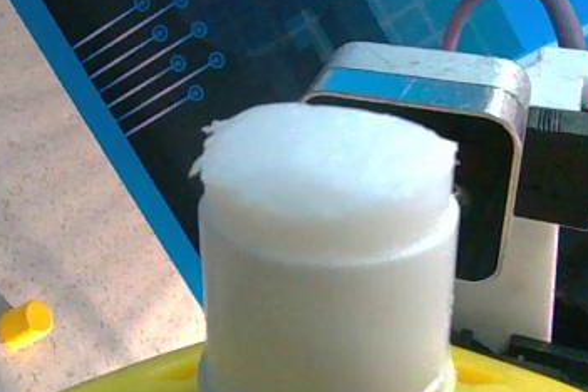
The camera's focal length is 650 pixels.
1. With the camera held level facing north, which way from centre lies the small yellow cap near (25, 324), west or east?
West
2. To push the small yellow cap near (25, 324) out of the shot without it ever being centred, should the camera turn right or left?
Right
